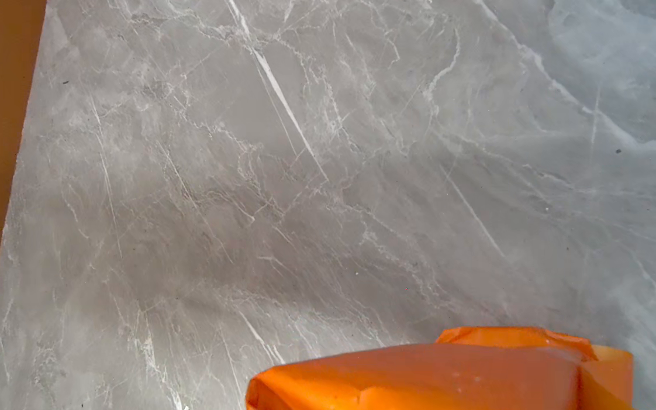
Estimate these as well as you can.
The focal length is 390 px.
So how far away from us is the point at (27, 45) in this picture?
Approximately 60.0 cm

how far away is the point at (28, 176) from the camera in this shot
Approximately 53.4 cm

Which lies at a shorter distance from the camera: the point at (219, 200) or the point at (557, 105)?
The point at (557, 105)

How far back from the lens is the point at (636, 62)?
Approximately 18.5 cm

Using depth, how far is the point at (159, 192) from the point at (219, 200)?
Approximately 8.0 cm

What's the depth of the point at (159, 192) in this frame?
Approximately 37.9 cm

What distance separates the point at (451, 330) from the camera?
Approximately 20.6 cm

